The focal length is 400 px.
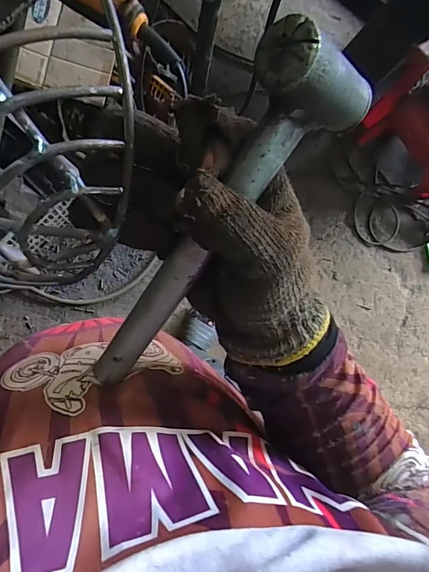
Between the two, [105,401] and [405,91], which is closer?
[105,401]

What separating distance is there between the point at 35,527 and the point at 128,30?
40.6cm

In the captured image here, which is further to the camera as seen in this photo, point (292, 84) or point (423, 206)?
point (423, 206)

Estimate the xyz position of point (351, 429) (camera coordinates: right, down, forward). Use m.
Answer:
(0.096, 0.100, 0.281)

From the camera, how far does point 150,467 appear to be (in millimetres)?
243

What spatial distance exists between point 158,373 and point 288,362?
4.10 inches

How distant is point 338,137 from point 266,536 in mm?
1391

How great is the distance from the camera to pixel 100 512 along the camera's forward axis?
21.8cm

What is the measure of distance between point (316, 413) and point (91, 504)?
0.508 feet

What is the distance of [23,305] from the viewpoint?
1.240m

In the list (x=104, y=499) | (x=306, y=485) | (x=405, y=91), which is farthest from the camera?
(x=405, y=91)

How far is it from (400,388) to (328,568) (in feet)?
4.536

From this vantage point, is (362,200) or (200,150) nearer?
(200,150)

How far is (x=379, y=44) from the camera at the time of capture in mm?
1258

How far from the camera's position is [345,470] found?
28.5 centimetres

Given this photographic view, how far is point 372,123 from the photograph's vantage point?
1.318 meters

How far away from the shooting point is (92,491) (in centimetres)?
22.6

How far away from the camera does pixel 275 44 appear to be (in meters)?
0.162

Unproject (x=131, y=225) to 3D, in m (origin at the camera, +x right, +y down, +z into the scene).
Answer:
(-0.047, -0.034, 0.227)

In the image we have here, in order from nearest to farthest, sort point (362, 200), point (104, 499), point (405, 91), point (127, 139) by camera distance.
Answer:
point (127, 139), point (104, 499), point (405, 91), point (362, 200)

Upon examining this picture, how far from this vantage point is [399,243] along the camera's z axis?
1417 millimetres

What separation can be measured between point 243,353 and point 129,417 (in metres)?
0.087

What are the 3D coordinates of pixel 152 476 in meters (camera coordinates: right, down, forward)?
(-0.037, 0.113, 0.238)
